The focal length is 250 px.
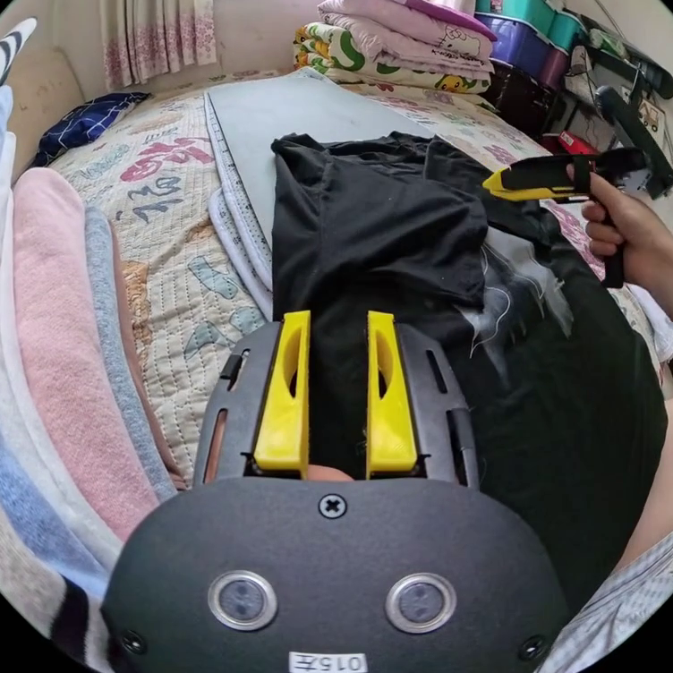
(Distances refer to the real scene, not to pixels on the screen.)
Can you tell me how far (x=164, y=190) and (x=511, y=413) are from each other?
0.56 meters

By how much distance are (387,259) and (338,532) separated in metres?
0.23

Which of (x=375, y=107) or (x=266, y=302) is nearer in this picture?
(x=266, y=302)

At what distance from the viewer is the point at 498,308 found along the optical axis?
0.762 ft

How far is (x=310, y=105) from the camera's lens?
51.9 cm

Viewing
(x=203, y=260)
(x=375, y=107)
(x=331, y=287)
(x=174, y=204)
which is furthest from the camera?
(x=375, y=107)

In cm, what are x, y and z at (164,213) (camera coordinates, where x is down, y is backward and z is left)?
(-18.3, -30.3, 26.9)

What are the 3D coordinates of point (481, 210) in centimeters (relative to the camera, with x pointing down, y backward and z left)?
(-16.4, -27.5, -19.5)

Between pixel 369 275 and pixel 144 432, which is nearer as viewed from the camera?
pixel 144 432

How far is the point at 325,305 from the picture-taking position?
0.742 feet

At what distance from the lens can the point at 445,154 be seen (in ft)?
1.30

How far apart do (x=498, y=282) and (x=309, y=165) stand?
0.978 ft

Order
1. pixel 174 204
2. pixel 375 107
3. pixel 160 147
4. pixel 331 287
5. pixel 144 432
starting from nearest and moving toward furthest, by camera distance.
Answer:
pixel 144 432, pixel 331 287, pixel 174 204, pixel 160 147, pixel 375 107

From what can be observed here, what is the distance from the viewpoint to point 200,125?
0.46 m

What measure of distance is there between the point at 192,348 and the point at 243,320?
5.8 cm

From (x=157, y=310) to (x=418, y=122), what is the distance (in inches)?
32.58

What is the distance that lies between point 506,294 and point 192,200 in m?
0.46

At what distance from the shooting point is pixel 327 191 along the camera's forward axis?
0.28m

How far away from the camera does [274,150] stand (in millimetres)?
332

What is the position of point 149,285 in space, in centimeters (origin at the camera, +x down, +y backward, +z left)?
(-5.5, -24.5, 22.4)

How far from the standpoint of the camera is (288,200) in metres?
0.28

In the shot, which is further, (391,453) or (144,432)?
(144,432)

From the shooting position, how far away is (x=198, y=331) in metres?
0.23
